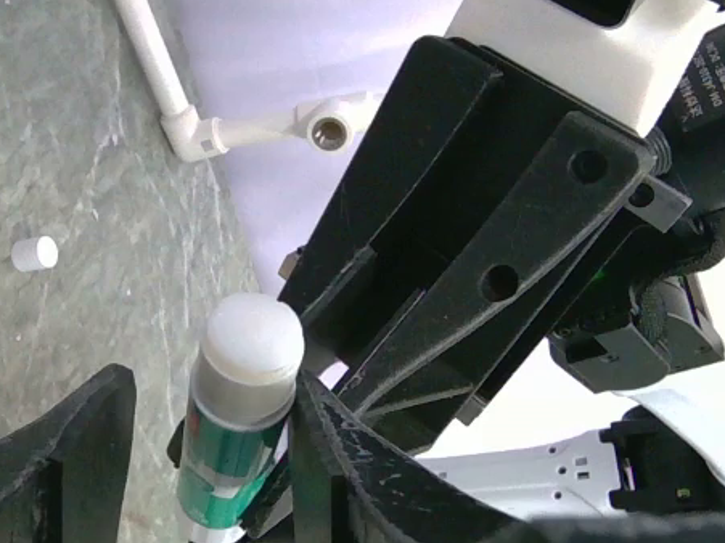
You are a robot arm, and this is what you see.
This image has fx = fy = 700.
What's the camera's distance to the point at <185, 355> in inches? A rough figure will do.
24 in.

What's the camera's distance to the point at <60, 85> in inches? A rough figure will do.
18 in.

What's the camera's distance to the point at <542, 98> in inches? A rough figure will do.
7 in.

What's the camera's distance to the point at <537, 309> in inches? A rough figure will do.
7 in.

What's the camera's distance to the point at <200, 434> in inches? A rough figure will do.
5 in.

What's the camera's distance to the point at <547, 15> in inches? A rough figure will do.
7 in.

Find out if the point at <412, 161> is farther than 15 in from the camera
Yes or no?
No.

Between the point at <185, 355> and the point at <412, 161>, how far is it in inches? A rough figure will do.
18 in.

